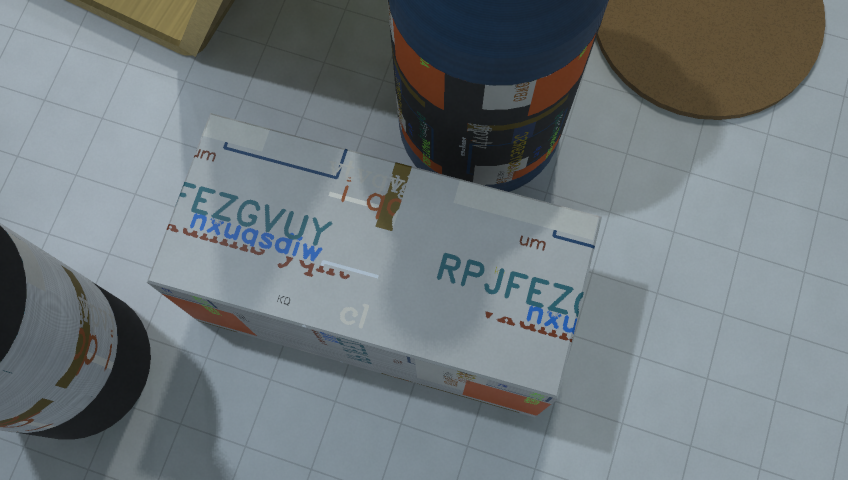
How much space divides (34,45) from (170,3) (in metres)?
0.065

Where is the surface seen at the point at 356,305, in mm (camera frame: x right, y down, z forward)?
(-22, 21, 295)

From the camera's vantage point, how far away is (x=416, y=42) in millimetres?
273

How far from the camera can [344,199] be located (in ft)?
1.001

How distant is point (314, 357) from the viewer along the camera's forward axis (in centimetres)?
36.1

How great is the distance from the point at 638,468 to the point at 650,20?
190 mm

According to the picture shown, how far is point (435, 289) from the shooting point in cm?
29.6

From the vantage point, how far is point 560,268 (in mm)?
298

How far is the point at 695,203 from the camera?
0.377 meters

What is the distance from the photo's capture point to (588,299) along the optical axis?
1.202ft

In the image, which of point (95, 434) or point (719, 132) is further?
point (719, 132)

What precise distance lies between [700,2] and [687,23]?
0.48 inches

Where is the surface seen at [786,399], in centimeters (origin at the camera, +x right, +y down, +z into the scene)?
(14.1, 6.2, 35.5)

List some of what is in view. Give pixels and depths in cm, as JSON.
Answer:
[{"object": "box", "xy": [378, 264], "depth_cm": 29.9}]

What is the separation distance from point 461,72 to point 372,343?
0.295 feet

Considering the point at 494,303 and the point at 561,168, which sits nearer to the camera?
the point at 494,303

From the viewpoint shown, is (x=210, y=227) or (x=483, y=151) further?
(x=483, y=151)

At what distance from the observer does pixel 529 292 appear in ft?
0.971
